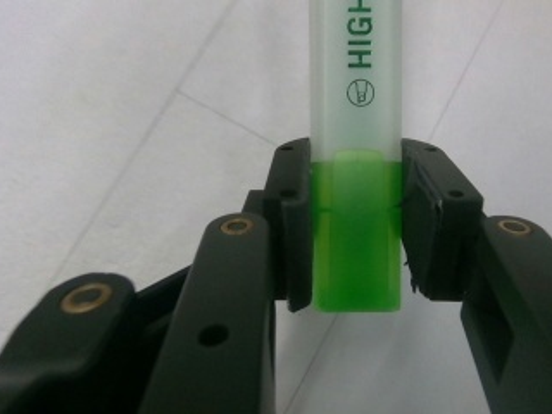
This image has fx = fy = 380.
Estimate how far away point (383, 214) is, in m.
0.091
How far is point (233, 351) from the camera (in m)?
0.052
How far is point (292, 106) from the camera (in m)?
0.140
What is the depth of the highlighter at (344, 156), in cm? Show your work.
Real span ~ 2.2 cm
Opposite edges: (311, 156), (401, 156)
Span in the image = 401 - 311 = 90 px
Distance from the camera = focal length * real span / span in the image = 380 * 2.2 / 90 = 9.3 cm
